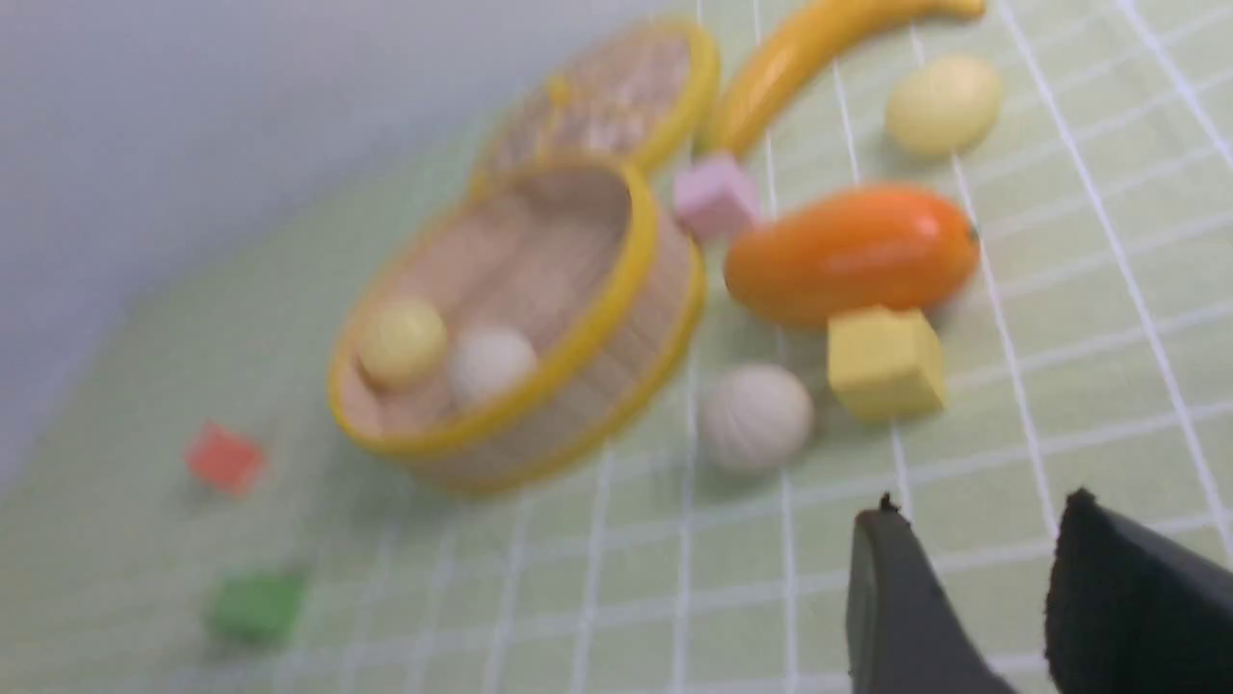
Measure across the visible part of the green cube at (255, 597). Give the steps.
Real size ≈ 3.7 cm
Opposite edges: (253, 642), (257, 573)
Size in the image = sqrt((257 - 253)^2 + (642 - 573)^2) = 69 px
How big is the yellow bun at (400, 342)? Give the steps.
Real size ≈ 5.5 cm
Opposite edges: (363, 370), (439, 315)
Size in the image = sqrt((439 - 363)^2 + (370 - 315)^2) = 94 px
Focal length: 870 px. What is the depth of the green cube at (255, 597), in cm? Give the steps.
Distance from the camera = focal length * real size / size in the image = 870 * 3.7 / 69 = 46.7 cm
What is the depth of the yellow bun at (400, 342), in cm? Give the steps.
Distance from the camera = focal length * real size / size in the image = 870 * 5.5 / 94 = 50.9 cm
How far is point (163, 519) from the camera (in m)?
0.683
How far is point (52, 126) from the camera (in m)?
0.820
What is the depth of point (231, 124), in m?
0.816
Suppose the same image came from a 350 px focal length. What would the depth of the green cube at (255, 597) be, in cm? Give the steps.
Distance from the camera = focal length * real size / size in the image = 350 * 3.7 / 69 = 18.8 cm
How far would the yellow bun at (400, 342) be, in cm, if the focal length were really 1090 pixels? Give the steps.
Distance from the camera = focal length * real size / size in the image = 1090 * 5.5 / 94 = 63.8 cm
